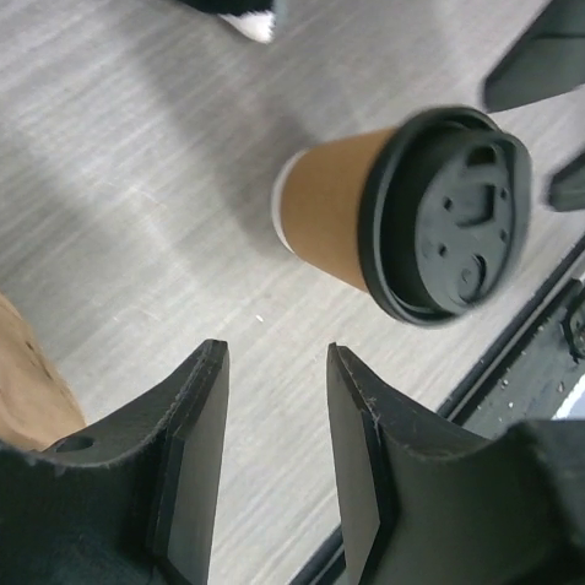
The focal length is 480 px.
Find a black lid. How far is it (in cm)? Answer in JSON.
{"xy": [445, 207], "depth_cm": 17.5}
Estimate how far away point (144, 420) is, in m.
0.084
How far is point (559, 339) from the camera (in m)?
0.455
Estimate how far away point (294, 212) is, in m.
0.227
